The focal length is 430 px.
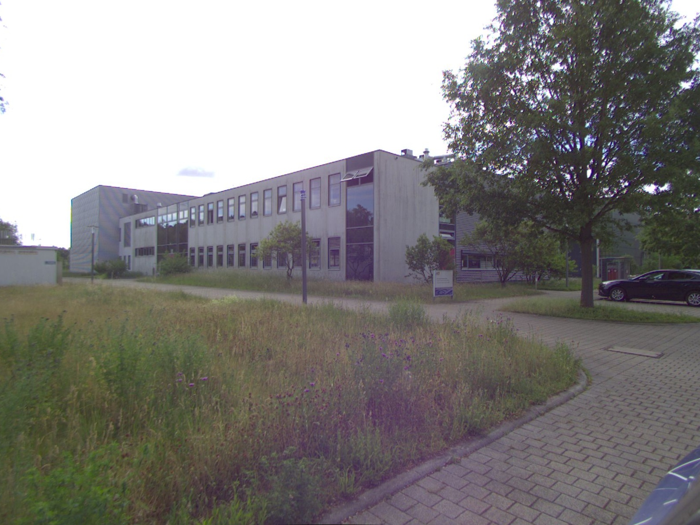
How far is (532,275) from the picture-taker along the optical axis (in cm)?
2815

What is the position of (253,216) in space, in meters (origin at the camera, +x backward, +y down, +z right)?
(-34.73, -3.56, -7.87)

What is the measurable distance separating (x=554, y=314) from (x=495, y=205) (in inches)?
140

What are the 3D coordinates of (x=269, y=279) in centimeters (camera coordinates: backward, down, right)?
(-2601, 98, -486)

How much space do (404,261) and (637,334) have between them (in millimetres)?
16921

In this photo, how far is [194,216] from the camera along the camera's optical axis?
42362 millimetres

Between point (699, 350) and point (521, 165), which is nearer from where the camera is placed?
point (699, 350)

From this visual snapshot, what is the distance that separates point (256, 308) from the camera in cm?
1119

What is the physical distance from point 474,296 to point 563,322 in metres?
6.49

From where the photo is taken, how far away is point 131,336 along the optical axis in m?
7.16

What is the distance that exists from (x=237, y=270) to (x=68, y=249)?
56.0 m

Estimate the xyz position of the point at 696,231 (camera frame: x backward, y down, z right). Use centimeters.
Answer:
(-3403, -225, 2622)

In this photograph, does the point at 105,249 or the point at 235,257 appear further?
the point at 105,249

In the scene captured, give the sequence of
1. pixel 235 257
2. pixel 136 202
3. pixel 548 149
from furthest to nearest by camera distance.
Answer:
pixel 136 202 > pixel 235 257 > pixel 548 149

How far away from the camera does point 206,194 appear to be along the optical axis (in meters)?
40.7

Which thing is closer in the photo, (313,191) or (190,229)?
(313,191)

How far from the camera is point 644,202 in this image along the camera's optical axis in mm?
11581

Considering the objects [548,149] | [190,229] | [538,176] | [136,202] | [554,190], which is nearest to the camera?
[548,149]

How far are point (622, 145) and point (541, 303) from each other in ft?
16.8

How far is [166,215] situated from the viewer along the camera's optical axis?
47626 mm

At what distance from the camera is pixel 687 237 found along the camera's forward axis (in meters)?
35.5

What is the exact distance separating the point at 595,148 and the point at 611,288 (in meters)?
8.52

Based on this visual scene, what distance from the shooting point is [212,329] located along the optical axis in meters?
7.55
